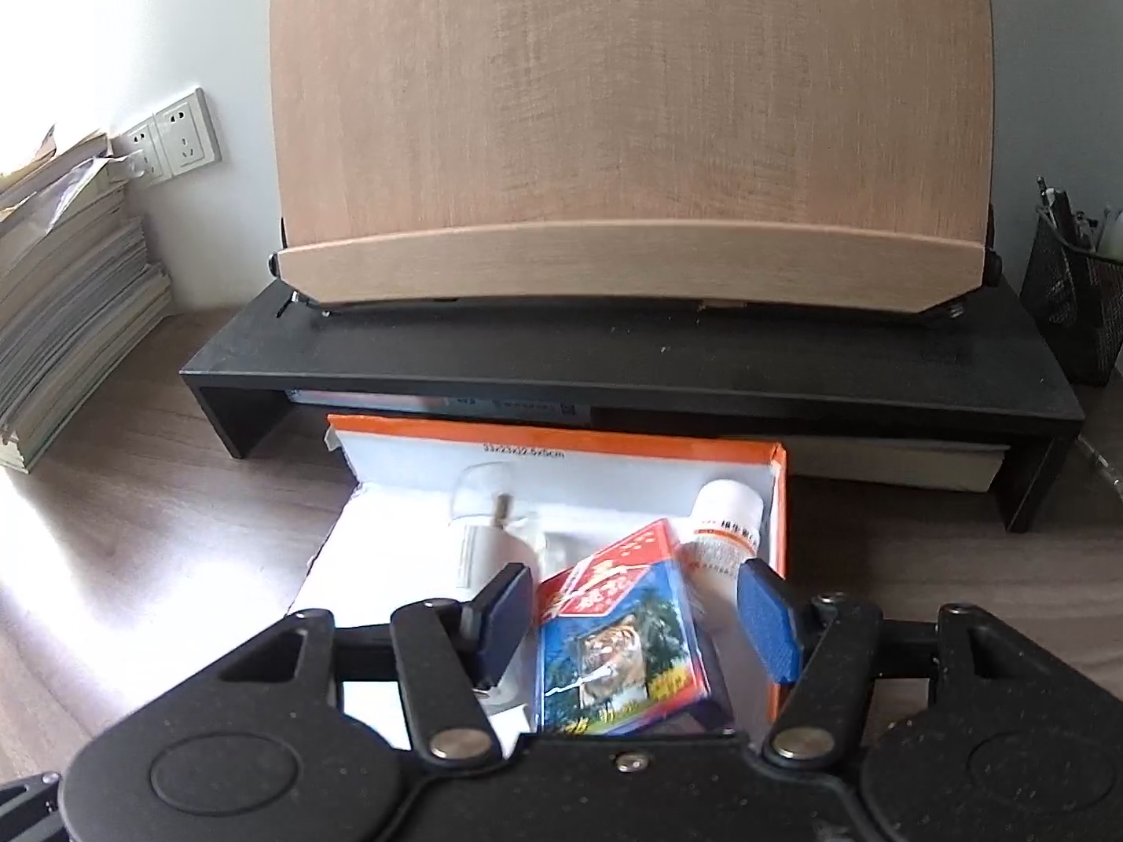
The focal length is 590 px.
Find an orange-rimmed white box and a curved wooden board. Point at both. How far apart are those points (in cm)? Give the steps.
Orange-rimmed white box: pixel (587, 487), depth ≈ 26.7 cm
Curved wooden board: pixel (739, 260), depth ≈ 24.6 cm
Difference in the image plane ≈ 12.1 cm
Depth difference = 26.7 - 24.6 = 2.1 cm
Distance = √(difference in the image plane² + depth difference²) = √(12.1² + 2.1²) = 12.3 cm
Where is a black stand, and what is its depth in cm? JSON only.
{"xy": [975, 377], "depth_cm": 21.7}
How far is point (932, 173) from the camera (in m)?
0.218
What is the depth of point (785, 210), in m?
0.243
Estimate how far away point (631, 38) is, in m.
0.220
